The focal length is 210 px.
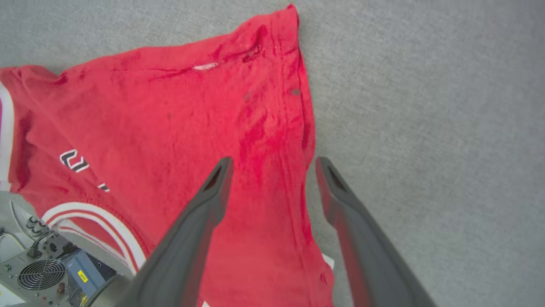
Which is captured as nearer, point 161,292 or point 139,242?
point 161,292

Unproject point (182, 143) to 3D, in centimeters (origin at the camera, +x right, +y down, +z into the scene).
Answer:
(-7.5, -0.7, 17.8)

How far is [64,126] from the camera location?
0.576ft

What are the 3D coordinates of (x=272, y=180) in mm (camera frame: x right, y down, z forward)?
(1, 23, 168)

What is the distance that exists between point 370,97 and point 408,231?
116mm

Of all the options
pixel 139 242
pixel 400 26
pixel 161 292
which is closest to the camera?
pixel 161 292

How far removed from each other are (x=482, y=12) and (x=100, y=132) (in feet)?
1.078

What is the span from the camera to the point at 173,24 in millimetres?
177

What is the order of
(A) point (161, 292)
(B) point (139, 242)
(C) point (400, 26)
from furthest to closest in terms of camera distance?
1. (B) point (139, 242)
2. (C) point (400, 26)
3. (A) point (161, 292)

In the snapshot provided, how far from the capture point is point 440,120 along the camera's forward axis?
0.160 metres

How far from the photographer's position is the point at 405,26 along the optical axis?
158 mm

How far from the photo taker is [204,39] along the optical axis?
0.561 ft

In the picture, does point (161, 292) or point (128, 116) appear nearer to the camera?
point (161, 292)

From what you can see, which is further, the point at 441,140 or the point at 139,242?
the point at 139,242

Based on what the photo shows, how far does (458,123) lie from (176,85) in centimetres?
23.1

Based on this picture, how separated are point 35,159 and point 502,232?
0.446 metres

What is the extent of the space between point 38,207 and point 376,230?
1.064 feet

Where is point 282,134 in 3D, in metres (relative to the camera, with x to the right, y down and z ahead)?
(0.009, -0.013, 0.165)

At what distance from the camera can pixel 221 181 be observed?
8.7cm

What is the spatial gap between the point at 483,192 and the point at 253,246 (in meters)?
0.193

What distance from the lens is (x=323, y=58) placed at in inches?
6.49

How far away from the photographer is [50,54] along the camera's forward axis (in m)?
0.196

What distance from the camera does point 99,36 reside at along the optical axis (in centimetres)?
18.6
